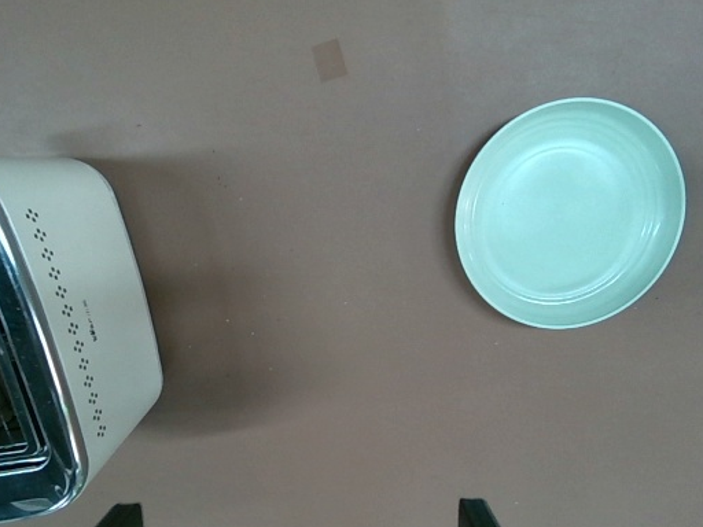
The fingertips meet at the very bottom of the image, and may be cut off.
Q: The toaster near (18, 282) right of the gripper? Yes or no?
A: No.
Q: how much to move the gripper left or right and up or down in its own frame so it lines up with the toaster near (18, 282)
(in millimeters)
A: 185 mm to the left, 66 mm up.
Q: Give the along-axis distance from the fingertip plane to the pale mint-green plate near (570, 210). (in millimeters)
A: 325 mm.
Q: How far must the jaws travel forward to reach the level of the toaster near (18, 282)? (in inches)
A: 6.5 in.
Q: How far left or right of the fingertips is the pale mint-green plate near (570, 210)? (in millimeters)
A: 219 mm to the right.
